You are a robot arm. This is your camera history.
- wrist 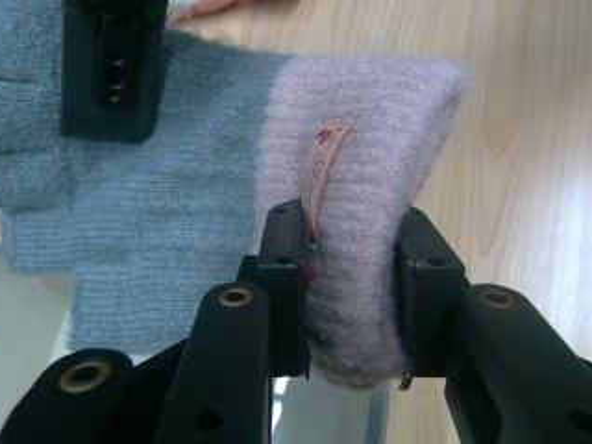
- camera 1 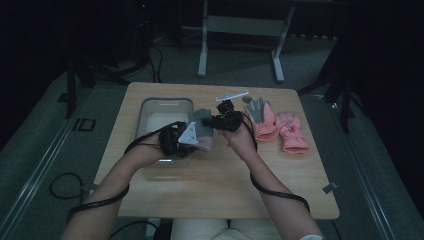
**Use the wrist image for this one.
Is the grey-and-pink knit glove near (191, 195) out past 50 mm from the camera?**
yes

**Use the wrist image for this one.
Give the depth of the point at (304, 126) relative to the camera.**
approximately 115 mm

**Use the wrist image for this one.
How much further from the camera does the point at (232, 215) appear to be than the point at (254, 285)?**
approximately 48 mm

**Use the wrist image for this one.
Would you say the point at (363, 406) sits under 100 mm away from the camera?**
no

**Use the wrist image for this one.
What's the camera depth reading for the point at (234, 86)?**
approximately 120 mm

